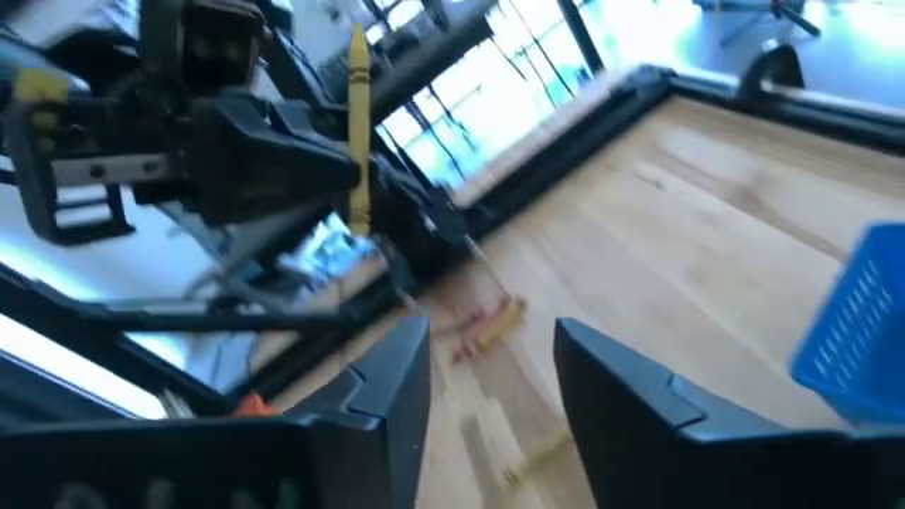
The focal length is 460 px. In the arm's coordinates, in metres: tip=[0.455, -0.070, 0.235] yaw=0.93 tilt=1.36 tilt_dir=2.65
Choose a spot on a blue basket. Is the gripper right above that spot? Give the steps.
Blue basket: pixel (850, 359)
Spot straight below the gripper: below the image
Offset right in the image ~ 0.106 m
Offset up in the image ~ 0.097 m
Image right, in the arm's axes = (cos(yaw), sin(yaw)) = (cos(0.93), sin(0.93)) = (0.598, 0.802)
Image up, in the arm's axes = (-sin(yaw), cos(yaw)) = (-0.802, 0.598)
Move = offset right * image right + offset up * image up = 0.106 * (0.598, 0.802) + 0.097 * (-0.802, 0.598) = (-0.014, 0.143) m
Goal = tip + move = (0.455, -0.070) + (-0.014, 0.143) = (0.441, 0.073) m
Distance to move = sqrt((-0.014)**2 + 0.143**2) = 0.144 m
Lined up (within 0.02 m)? 0.144 >= 0.02, so no
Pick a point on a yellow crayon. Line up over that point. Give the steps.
Yellow crayon: pixel (359, 57)
Spot straight below the gripper: below the image
Offset right in the image ~ -0.028 m
Offset up in the image ~ 0.140 m
Image right, in the arm's axes = (cos(yaw), sin(yaw)) = (cos(0.93), sin(0.93)) = (0.598, 0.802)
Image up, in the arm's axes = (-sin(yaw), cos(yaw)) = (-0.802, 0.598)
Move = offset right * image right + offset up * image up = -0.028 * (0.598, 0.802) + 0.140 * (-0.802, 0.598) = (-0.129, 0.061) m
Goal = tip + move = (0.455, -0.070) + (-0.129, 0.061) = (0.326, -0.009) m
Distance to move = sqrt((-0.129)**2 + 0.061**2) = 0.143 m
Lined up already (within 0.02 m)? 0.143 >= 0.02, so no
